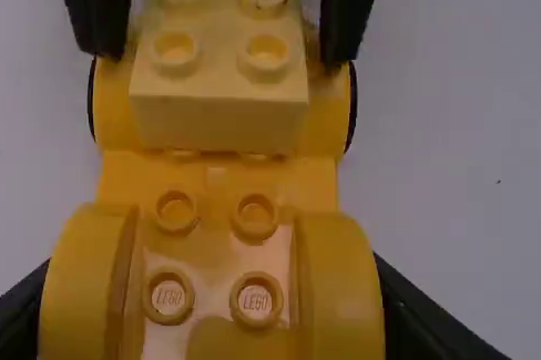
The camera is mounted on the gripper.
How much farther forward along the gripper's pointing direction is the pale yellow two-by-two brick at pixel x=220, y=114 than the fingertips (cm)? 0.7 cm.
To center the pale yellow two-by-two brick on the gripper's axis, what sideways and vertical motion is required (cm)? Right: 0.1 cm, up: 3.6 cm.
